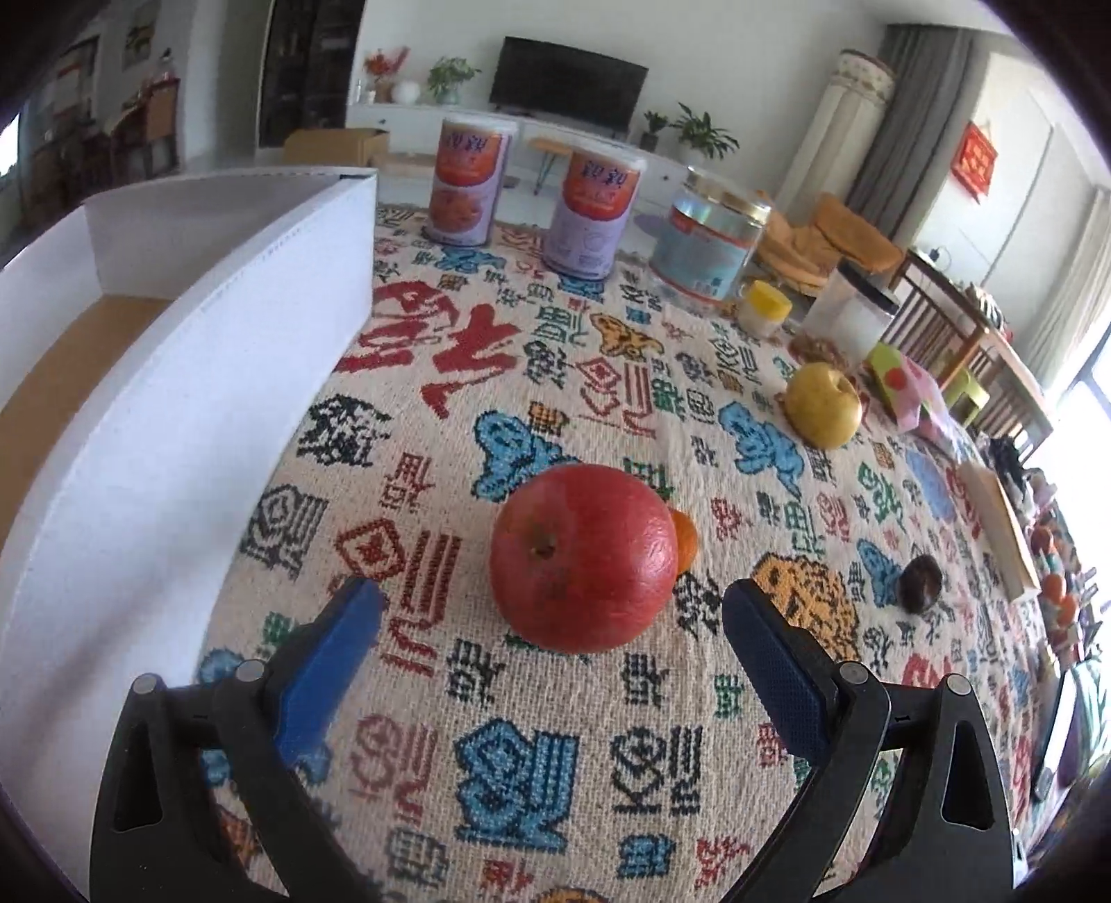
Suppose a robot drags the open white cardboard box @ [209, 389] a little to the right. Relative to the image, is that away from the centre or toward the centre? toward the centre
Scanning upward from the bottom edge of the image, which of the red apple @ [584, 558] or the yellow-green apple @ [825, 403] do you hit first? the red apple
If you average the pixel positions of the red apple @ [584, 558] and the yellow-green apple @ [825, 403], is the result to the right or left of the red apple @ [584, 558]? right
If a torch held at the camera lights two identical objects, which ends up lit more weakly, the red apple @ [584, 558] or the yellow-green apple @ [825, 403]? the yellow-green apple
Suppose the red apple @ [584, 558] and the yellow-green apple @ [825, 403] were shifted, keeping their distances from the camera, so it looked straight through both. Which would be in front, the red apple @ [584, 558] or the yellow-green apple @ [825, 403]? the red apple
From the camera's view, which side of the red apple @ [584, 558] should you push, right or left, to slide it toward the yellow-green apple @ [825, 403]? left
